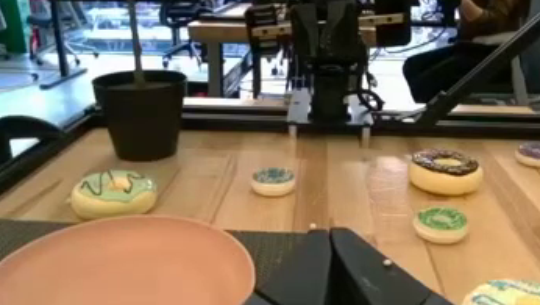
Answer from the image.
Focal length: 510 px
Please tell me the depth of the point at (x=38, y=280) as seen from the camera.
0.382 metres.
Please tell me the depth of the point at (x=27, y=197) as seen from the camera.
0.546 metres.
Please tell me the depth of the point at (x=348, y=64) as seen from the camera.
0.715 metres.
